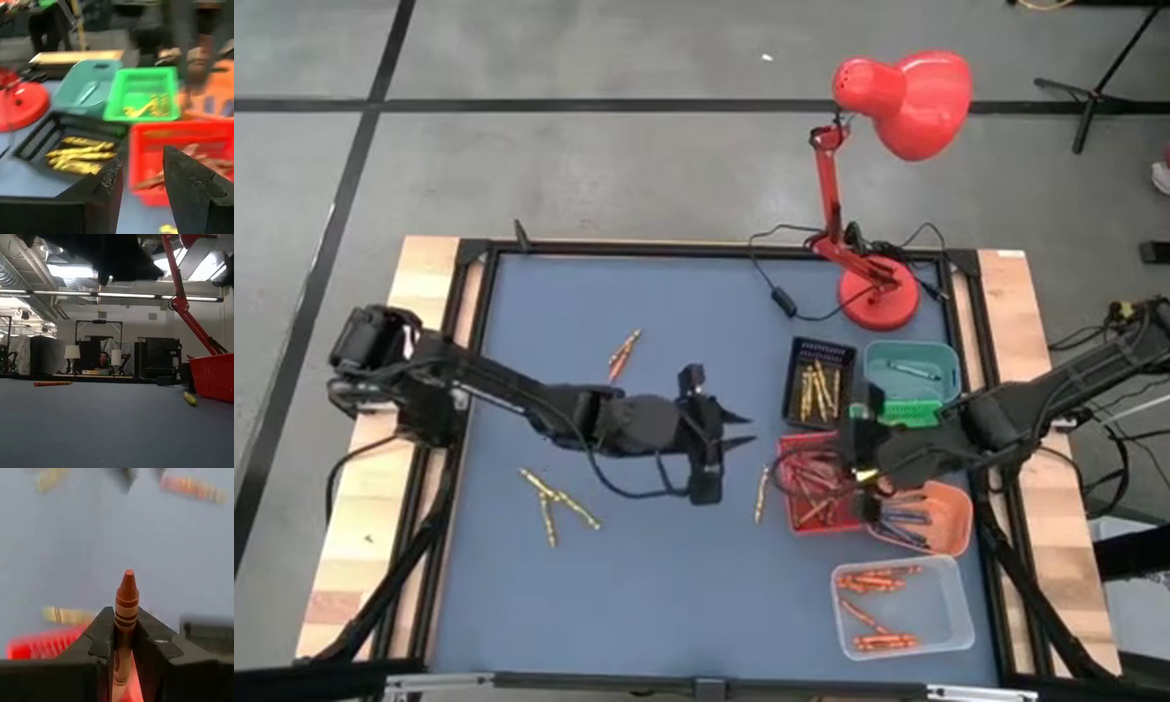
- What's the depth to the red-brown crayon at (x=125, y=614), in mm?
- 84 mm
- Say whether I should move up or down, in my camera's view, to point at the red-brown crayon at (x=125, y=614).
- Up
